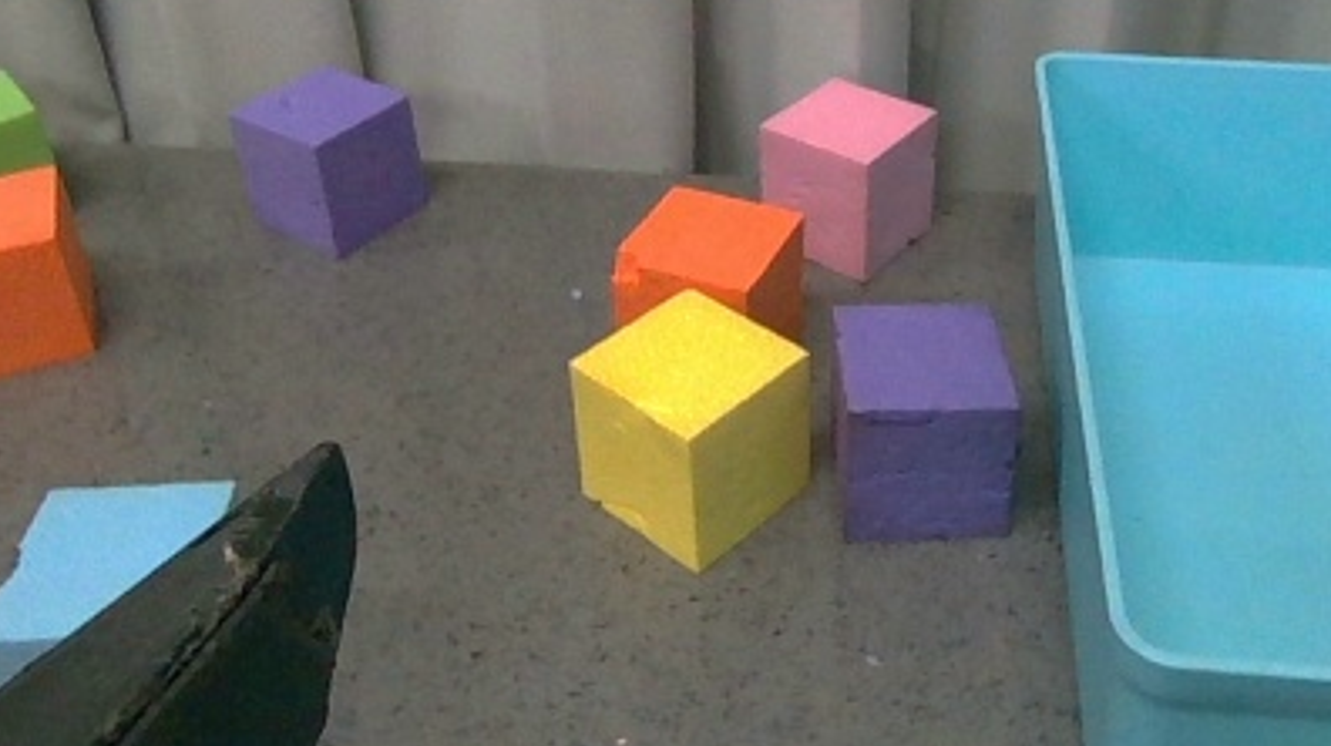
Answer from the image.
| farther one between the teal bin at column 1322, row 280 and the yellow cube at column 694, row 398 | The teal bin |
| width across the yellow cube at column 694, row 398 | 3.6 inches |
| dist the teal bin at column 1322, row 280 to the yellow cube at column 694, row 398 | 12.7 inches |
